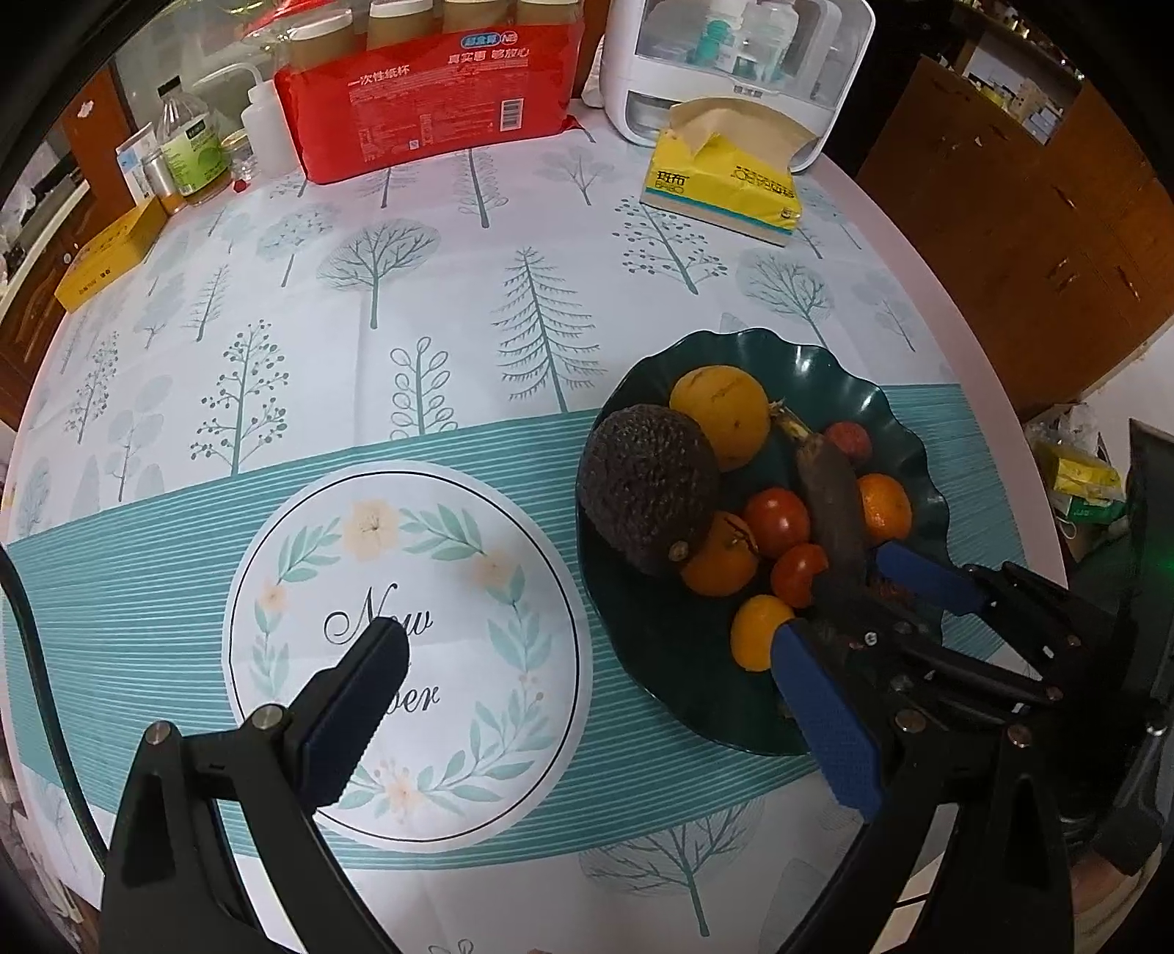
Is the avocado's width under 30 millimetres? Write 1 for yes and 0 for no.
0

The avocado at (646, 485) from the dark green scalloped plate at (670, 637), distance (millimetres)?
The avocado at (646, 485) and the dark green scalloped plate at (670, 637) are 77 millimetres apart.

